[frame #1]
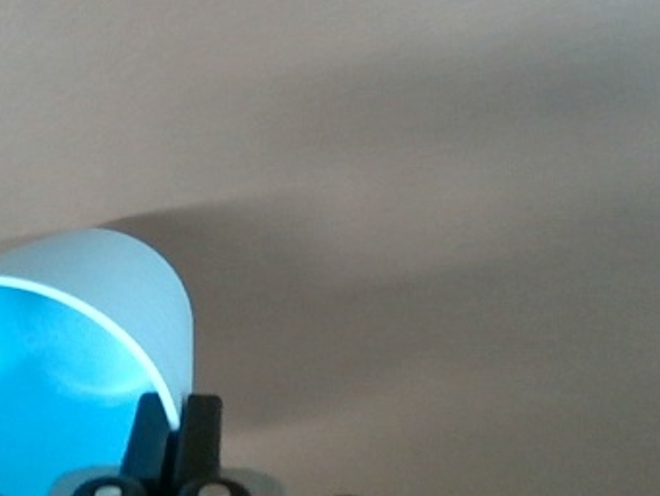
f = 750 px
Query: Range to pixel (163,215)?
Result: 24.1 cm
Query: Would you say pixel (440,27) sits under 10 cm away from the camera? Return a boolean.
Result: false
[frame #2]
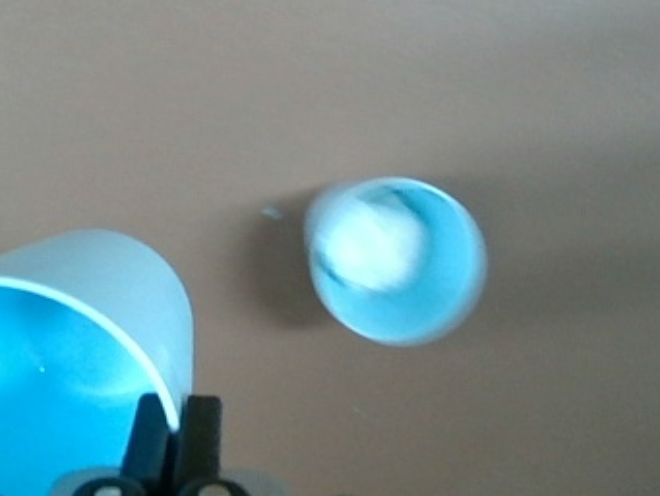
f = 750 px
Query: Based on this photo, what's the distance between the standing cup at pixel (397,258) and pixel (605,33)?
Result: 17.5 cm
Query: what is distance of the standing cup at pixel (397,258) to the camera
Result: 41.1 cm
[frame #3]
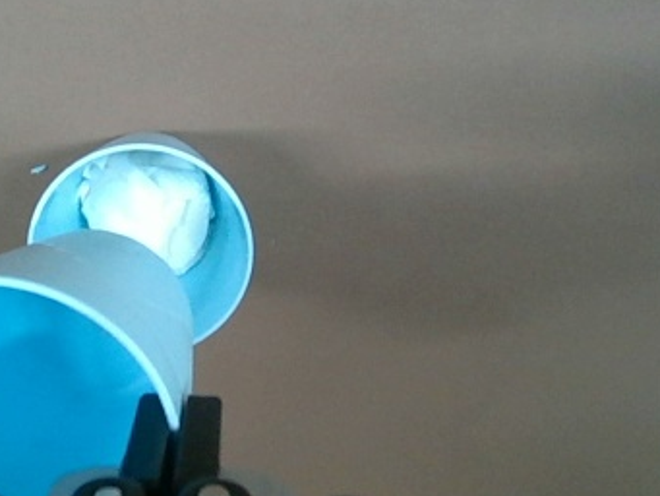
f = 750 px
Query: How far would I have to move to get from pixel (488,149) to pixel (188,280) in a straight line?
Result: 14.8 cm
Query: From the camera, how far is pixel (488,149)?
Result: 34.9 cm
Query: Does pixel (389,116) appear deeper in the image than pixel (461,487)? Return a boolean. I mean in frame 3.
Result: false
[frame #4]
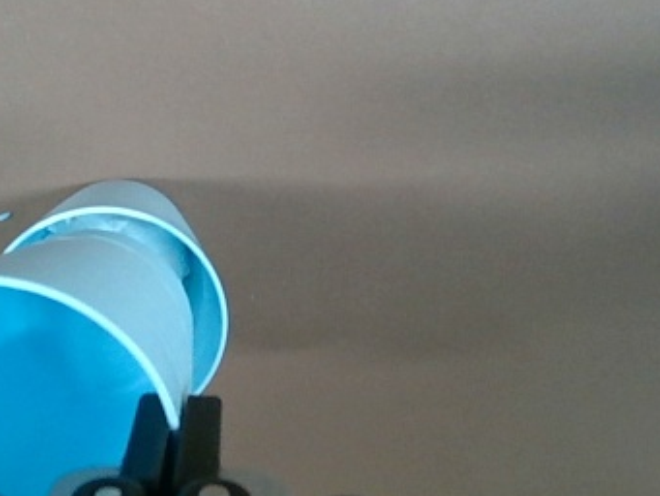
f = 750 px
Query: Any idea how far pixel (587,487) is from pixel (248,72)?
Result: 25.7 cm
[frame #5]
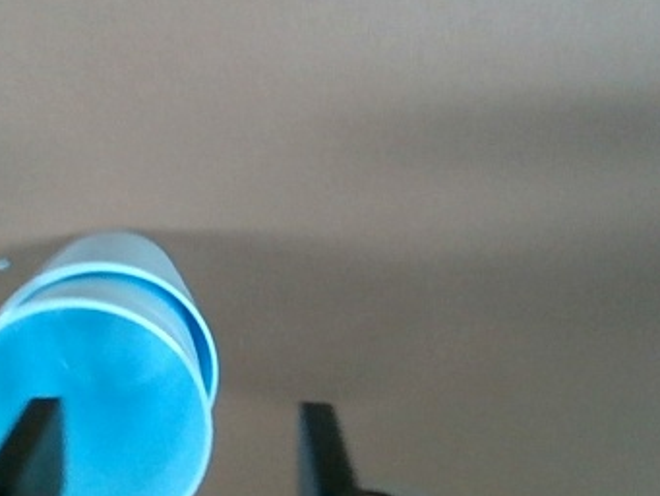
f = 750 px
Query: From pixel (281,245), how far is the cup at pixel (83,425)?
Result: 11.2 cm
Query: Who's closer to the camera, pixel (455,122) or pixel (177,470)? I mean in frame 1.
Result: pixel (177,470)
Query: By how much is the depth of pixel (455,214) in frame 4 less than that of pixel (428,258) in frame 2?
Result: 7.2 cm
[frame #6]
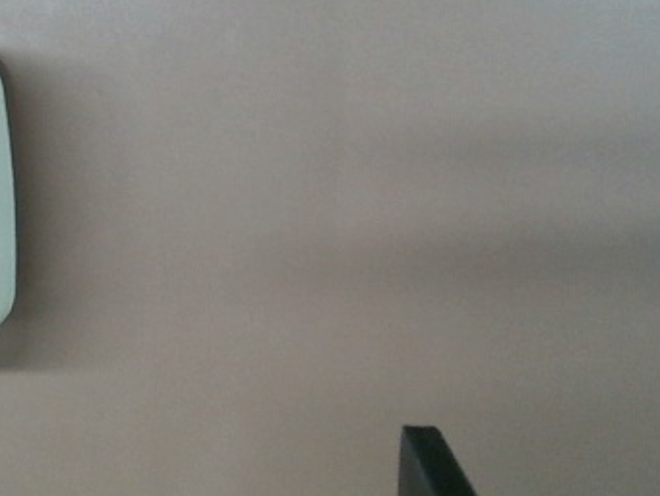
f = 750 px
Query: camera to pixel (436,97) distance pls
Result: 60.7 cm
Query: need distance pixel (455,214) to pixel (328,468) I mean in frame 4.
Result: 13.1 cm
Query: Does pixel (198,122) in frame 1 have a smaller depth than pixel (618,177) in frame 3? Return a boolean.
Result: true
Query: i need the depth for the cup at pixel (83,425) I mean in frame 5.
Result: 26.8 cm
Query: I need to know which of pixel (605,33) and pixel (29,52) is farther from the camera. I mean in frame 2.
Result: pixel (605,33)
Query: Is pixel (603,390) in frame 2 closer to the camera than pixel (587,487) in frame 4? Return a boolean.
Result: false
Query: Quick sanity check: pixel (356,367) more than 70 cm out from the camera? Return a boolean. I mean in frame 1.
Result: false
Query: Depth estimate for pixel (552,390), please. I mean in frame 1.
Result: 27.9 cm
